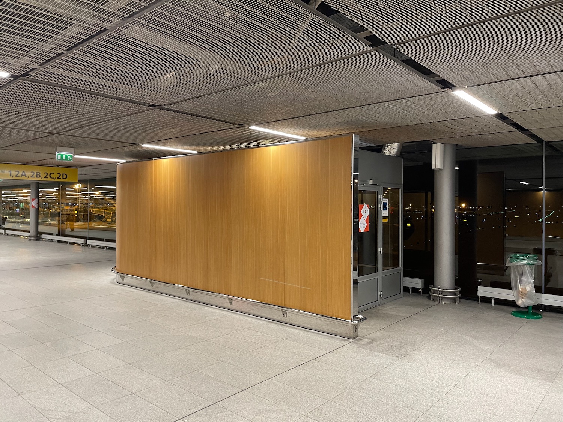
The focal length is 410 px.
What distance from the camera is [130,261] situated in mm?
9625

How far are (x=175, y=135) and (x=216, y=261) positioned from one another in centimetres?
237

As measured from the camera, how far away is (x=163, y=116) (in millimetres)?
5488

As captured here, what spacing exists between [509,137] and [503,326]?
3.17 m

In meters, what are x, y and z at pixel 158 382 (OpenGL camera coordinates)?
(-1.26, -1.77, -4.23)

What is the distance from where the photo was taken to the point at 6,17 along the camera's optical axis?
2.64 metres

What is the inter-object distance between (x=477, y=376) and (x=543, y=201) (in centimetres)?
469

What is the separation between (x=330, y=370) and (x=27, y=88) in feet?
14.4

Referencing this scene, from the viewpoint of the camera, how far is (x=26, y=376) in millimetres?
4316

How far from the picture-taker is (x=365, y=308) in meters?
7.42

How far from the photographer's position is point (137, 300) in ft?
26.5

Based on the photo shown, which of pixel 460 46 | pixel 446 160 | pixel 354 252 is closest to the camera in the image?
pixel 460 46

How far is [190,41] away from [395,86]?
6.95ft

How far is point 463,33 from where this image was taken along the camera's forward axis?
2.90 m

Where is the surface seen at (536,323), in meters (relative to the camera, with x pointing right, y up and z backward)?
(4.17, -1.83, -6.69)

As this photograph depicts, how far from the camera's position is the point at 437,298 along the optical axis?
8.12 meters

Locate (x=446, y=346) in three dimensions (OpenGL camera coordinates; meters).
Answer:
(2.20, -1.80, -5.46)

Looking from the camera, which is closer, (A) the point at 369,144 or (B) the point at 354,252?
(B) the point at 354,252

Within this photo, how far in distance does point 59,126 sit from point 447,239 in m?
7.06

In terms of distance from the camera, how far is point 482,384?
14.0 ft

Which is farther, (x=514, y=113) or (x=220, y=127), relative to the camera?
(x=220, y=127)

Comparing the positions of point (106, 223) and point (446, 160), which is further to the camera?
point (106, 223)

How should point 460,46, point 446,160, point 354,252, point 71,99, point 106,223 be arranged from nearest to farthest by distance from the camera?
point 460,46 < point 71,99 < point 354,252 < point 446,160 < point 106,223
